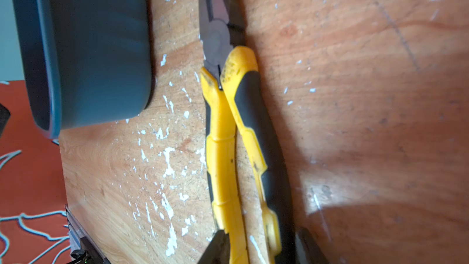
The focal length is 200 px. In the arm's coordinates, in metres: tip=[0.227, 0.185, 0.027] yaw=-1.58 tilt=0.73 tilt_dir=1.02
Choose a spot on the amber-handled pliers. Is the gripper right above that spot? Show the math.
Amber-handled pliers: at (230, 83)
Spot straight below the gripper: (262, 240)
Gap right in the image ≈ -0.019 m
Gap up in the image ≈ 0.070 m
Image right, in the arm's axes = (cos(yaw), sin(yaw)) = (cos(-1.58), sin(-1.58)) = (-0.009, -1.000)
Image up, in the arm's axes = (-sin(yaw), cos(yaw)) = (1.000, -0.009)
Move = gap right × image right + gap up × image up = -0.019 × (-0.009, -1.000) + 0.070 × (1.000, -0.009) = (0.070, 0.018) m
New position = tip + move = (0.227, 0.185) + (0.070, 0.018) = (0.297, 0.203) m
Distance to move = √(0.070² + 0.018²) = 0.072 m
Lined up (within 0.02 m)? 0.072 ≥ 0.02, so no
